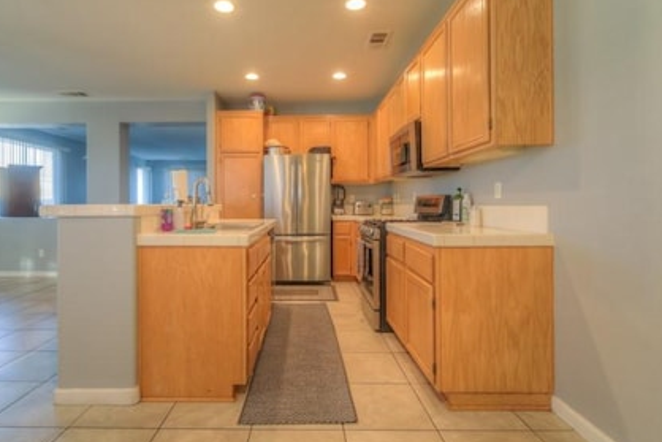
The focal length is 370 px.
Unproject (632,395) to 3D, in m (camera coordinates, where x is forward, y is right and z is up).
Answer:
(1.57, 1.14, -0.66)

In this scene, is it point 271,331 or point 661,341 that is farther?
point 271,331

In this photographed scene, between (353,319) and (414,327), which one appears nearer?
(414,327)

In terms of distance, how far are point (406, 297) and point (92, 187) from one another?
190 inches

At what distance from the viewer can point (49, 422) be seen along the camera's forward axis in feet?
5.50

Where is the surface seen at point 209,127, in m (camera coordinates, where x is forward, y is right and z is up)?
(4.86, -1.72, 1.30)

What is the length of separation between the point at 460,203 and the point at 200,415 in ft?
7.64

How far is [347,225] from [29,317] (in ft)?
12.0

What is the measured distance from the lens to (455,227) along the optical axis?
2681 millimetres

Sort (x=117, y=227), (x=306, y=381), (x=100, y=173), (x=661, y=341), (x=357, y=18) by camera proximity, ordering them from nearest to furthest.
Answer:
(x=661, y=341), (x=117, y=227), (x=306, y=381), (x=357, y=18), (x=100, y=173)

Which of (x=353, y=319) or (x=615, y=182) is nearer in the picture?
(x=615, y=182)

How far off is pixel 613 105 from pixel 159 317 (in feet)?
7.58

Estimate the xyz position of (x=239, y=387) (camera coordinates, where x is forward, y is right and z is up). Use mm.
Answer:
(2104, -546, -958)

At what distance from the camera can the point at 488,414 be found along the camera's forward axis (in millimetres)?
1982

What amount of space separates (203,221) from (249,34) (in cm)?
177

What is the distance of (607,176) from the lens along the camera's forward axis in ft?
5.39

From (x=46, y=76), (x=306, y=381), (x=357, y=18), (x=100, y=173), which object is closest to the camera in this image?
(x=306, y=381)

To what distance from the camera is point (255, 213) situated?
4994mm

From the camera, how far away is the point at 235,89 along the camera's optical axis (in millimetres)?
4692

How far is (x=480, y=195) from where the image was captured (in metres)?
2.74

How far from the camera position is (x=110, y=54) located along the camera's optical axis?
3.43 m

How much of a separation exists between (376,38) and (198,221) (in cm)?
232

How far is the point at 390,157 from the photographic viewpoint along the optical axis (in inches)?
154
